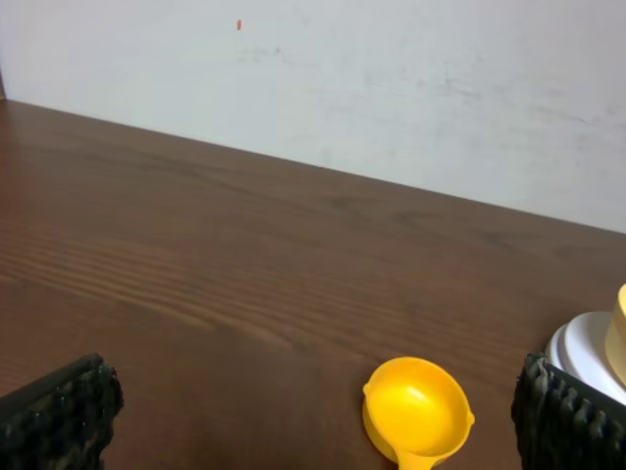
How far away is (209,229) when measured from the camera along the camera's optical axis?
1.404ft

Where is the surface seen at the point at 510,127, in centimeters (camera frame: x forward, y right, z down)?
(55.6, 26.3, -14.3)

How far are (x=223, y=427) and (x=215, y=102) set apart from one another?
0.466m

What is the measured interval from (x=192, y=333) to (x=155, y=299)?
4.7 cm

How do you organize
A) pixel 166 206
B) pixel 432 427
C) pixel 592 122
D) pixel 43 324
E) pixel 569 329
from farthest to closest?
1. pixel 592 122
2. pixel 166 206
3. pixel 569 329
4. pixel 43 324
5. pixel 432 427

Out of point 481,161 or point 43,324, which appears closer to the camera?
point 43,324

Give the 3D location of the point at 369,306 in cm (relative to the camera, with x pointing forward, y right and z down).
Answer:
(36.5, 4.9, 6.1)

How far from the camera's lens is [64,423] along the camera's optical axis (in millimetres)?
80

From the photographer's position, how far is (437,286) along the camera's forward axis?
40.4 cm

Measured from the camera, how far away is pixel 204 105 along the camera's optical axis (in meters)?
0.603

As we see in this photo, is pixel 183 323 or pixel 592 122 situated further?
pixel 592 122

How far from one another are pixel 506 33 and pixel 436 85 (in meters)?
0.098

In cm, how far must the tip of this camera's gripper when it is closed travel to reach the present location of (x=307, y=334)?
23.5

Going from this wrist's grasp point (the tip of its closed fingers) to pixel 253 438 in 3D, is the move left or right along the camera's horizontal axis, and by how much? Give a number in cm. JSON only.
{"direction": "left", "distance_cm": 3.6}

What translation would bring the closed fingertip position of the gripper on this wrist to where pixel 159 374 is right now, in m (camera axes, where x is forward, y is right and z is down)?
(0.183, -0.101, 0.057)

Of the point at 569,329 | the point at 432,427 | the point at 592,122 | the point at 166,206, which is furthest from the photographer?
the point at 592,122

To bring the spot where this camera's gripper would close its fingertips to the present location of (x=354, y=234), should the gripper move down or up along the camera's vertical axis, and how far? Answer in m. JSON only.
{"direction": "up", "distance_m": 0.035}

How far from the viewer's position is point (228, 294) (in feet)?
1.154

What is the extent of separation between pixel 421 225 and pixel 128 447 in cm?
37.5

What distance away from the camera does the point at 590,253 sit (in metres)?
0.504

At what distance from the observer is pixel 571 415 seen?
0.253ft

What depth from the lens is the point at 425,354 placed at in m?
0.328

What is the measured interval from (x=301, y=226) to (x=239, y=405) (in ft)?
0.747

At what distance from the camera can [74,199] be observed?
1.434ft

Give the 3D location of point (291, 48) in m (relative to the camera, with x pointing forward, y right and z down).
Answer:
(0.549, -0.028, -0.241)

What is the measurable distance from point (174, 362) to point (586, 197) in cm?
58.3

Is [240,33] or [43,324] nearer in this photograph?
[43,324]
